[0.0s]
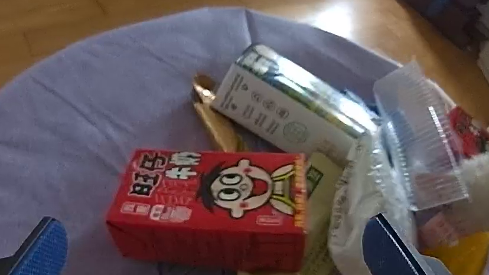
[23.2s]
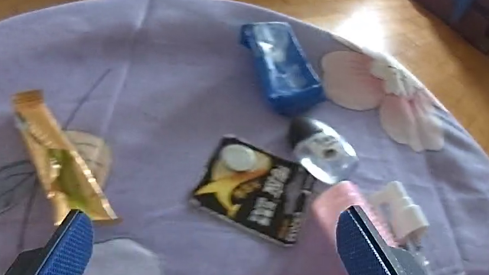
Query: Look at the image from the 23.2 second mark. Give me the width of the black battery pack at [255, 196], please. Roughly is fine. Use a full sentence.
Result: The width of the black battery pack at [255, 196] is 62 millimetres.
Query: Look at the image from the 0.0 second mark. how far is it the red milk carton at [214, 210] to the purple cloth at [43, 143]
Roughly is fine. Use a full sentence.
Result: Between the red milk carton at [214, 210] and the purple cloth at [43, 143], the distance is 112 millimetres.
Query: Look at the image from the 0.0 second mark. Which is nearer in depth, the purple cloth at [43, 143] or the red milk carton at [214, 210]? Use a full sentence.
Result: Depth-wise, of the purple cloth at [43, 143] and the red milk carton at [214, 210], the nearer is the red milk carton.
